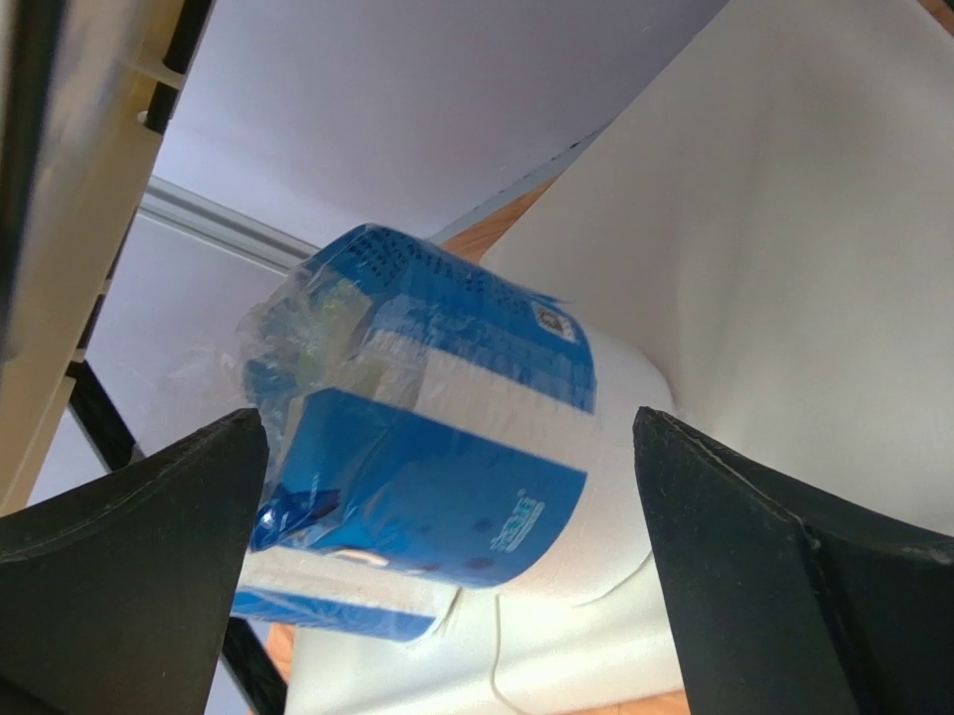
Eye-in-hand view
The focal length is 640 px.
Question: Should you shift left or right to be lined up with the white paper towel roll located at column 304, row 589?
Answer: left

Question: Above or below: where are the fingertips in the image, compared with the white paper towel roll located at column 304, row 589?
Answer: above

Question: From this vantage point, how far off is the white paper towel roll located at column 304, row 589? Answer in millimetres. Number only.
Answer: 267

